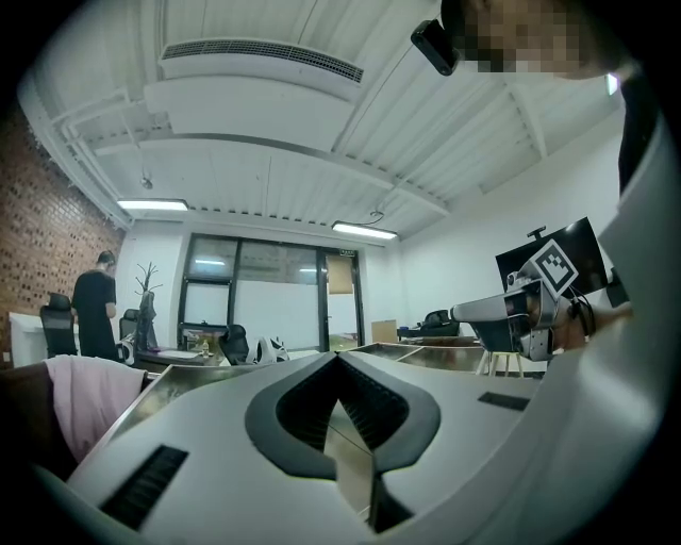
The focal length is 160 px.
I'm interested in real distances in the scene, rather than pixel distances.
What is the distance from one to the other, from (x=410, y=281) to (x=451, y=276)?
107.1 cm

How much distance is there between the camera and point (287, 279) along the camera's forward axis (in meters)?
3.106

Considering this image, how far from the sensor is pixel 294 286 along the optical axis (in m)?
3.124

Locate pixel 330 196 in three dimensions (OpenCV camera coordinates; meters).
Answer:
(-0.156, -1.201, 2.449)

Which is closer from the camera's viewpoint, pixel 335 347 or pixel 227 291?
pixel 227 291

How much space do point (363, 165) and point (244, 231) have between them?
242.7 centimetres

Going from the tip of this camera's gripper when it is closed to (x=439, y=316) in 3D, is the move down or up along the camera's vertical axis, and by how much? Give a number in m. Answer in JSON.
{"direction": "down", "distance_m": 0.557}

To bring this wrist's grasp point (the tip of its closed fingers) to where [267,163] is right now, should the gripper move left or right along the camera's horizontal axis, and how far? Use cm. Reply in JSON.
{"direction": "left", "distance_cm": 91.5}

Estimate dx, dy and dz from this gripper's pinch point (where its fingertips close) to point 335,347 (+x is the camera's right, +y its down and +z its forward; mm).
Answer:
(-97, 1538, 3014)

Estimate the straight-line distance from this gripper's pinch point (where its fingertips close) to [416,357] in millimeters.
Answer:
528

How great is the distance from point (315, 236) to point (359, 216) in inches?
40.00

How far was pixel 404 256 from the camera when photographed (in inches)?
151.64

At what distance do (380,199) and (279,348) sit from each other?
2.696 m

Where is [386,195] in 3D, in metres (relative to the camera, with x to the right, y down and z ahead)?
(0.747, -1.208, 2.376)

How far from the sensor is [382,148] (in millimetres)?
1675

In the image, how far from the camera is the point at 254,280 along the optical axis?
2.825 m

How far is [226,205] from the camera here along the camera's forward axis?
7.672 feet

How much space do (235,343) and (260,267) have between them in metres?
1.705

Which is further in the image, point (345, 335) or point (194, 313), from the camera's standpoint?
point (345, 335)

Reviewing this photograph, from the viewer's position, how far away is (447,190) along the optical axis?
2318 millimetres

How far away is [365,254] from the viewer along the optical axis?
12.484ft

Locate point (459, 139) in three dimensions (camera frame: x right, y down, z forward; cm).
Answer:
(146.7, -161.4, 137.0)

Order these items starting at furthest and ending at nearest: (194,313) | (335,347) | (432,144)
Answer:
(335,347) > (194,313) > (432,144)

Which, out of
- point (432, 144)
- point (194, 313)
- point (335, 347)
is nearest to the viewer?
point (432, 144)

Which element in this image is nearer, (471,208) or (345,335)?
(471,208)

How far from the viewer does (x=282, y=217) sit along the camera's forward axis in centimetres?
292.2

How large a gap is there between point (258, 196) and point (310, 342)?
2769mm
